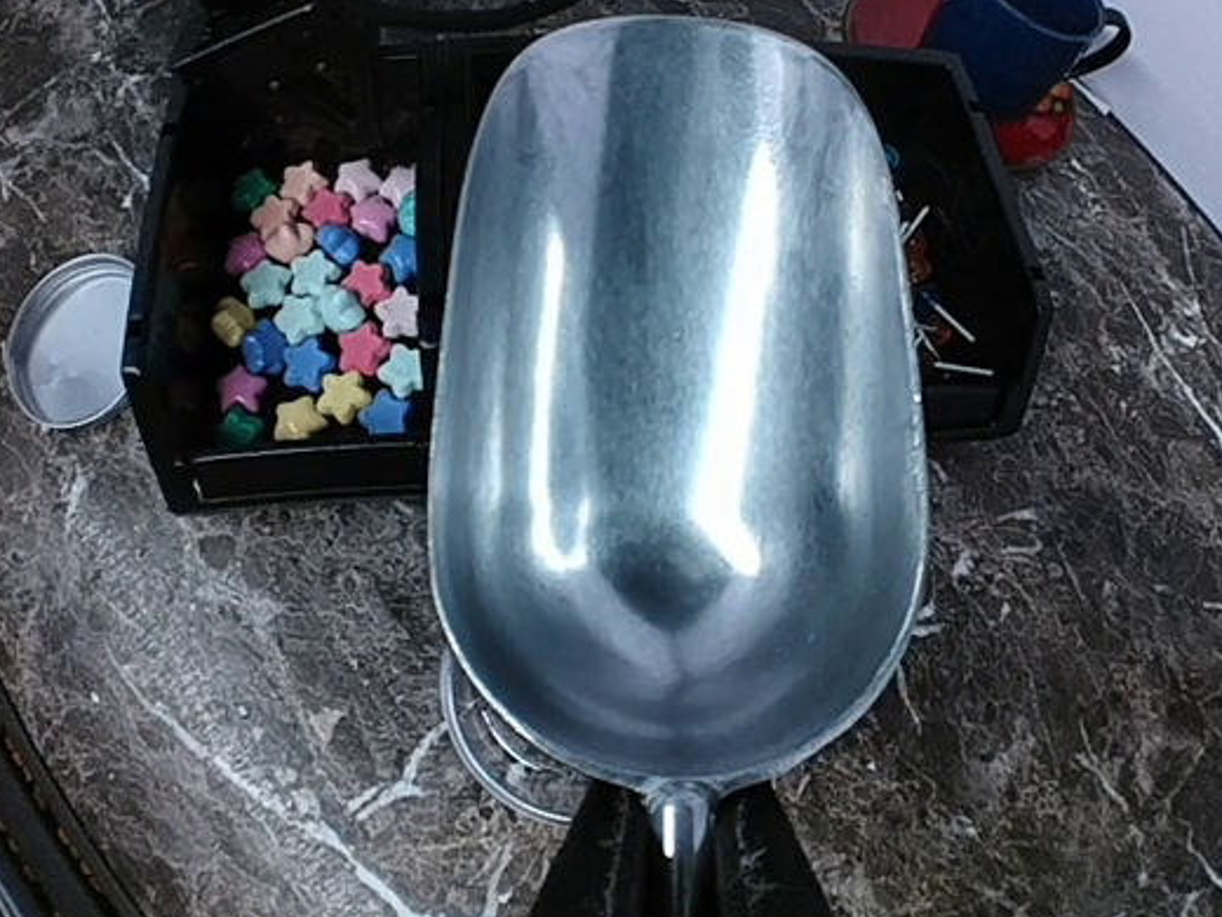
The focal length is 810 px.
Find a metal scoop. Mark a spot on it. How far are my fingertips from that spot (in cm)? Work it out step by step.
Where the fingertips would meet: pixel (678, 795), depth ~ 9.4 cm
Metal scoop: pixel (680, 504), depth ~ 10.9 cm
Forward = object depth - fingertip depth = 10.9 - 9.4 = 1.5 cm
Right of the fingertips ~ 0.0 cm
Down from the fingertips ~ -3.6 cm
Total distance = sqrt(forward**2 + right**2 + down**2) = sqrt(1.5**2 + 0.0**2 + (-3.6)**2) = 3.9 cm
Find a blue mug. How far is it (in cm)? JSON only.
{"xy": [1023, 19], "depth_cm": 36.3}
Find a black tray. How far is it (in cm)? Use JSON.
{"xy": [219, 132], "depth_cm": 30.5}
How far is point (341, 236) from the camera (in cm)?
33.3
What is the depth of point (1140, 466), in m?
0.384
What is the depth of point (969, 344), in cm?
35.4
